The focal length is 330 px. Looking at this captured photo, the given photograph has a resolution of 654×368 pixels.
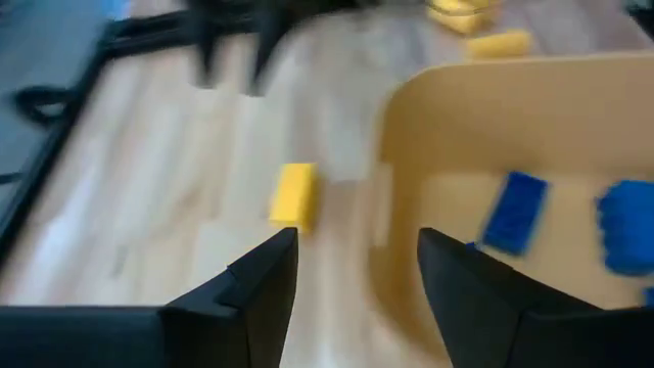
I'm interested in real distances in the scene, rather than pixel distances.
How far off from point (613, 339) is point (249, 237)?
300 mm

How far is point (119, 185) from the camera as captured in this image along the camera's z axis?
386 millimetres

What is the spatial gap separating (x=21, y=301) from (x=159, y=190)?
16.8 centimetres

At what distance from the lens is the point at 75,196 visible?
0.390 metres

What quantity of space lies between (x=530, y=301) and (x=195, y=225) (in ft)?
1.072

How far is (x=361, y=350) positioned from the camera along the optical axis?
0.822 feet

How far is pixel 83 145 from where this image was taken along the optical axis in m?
0.436

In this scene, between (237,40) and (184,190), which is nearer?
(184,190)

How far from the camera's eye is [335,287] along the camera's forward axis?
278 millimetres

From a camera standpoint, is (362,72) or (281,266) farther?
(362,72)

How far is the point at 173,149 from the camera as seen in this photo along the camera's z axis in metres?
0.399

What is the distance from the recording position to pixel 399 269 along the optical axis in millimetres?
270

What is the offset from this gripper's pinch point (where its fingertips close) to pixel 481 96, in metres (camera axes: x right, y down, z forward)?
(0.099, -0.084, 0.125)

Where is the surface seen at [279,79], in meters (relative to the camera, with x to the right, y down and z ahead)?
(-0.065, -0.140, 0.428)

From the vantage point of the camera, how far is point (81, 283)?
32.7cm

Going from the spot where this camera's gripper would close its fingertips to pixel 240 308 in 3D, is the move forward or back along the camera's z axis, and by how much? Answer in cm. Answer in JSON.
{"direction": "back", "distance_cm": 5.1}

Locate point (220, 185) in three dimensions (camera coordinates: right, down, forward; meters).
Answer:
(-0.118, -0.002, 0.357)

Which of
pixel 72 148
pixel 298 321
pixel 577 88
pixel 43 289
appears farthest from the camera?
pixel 72 148

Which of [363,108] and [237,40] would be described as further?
[237,40]

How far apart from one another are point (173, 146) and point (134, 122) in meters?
0.089

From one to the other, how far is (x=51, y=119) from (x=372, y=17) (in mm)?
470

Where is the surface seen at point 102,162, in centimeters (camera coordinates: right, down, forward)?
(-28.5, -3.2, 41.2)

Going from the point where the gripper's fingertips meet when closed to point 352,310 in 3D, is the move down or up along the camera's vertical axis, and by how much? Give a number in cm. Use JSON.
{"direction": "down", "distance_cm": 8.0}

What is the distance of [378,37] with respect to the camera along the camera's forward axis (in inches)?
17.04

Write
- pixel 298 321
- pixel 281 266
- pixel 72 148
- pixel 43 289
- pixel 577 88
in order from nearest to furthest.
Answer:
pixel 281 266
pixel 577 88
pixel 298 321
pixel 43 289
pixel 72 148

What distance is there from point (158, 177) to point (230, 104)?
12.4 centimetres

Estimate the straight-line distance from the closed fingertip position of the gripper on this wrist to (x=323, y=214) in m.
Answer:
0.207
